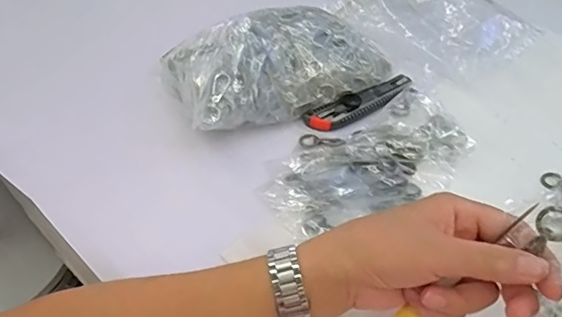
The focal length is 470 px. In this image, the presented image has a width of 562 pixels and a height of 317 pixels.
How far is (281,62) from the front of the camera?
20.87 inches

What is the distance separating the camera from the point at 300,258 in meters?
0.325

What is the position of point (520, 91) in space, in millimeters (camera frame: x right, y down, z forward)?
(298, -83, 585)

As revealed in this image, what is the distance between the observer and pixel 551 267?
295 millimetres

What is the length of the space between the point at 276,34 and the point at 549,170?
0.332m

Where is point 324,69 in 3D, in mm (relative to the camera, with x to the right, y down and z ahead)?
(49, -101, 535)

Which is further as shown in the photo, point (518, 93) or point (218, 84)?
point (518, 93)

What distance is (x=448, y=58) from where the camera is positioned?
0.604m

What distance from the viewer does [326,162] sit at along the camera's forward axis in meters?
0.487

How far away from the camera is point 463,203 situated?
0.332 metres

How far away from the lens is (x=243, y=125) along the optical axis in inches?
20.50

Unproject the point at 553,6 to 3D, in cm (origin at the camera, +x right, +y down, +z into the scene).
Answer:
(42.0, -23.4, 72.7)

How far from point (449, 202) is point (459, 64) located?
0.324m

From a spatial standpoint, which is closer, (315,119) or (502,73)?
(315,119)

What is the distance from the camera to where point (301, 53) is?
533 mm

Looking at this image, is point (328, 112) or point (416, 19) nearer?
point (328, 112)

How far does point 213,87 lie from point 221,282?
234mm

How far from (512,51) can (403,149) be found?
240 millimetres

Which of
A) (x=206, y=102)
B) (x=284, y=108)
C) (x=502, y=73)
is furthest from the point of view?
(x=502, y=73)

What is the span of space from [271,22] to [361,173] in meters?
0.207

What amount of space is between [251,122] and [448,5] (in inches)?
13.28

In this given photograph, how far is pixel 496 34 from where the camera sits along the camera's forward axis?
62.0cm

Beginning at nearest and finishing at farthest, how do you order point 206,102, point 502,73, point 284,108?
1. point 206,102
2. point 284,108
3. point 502,73
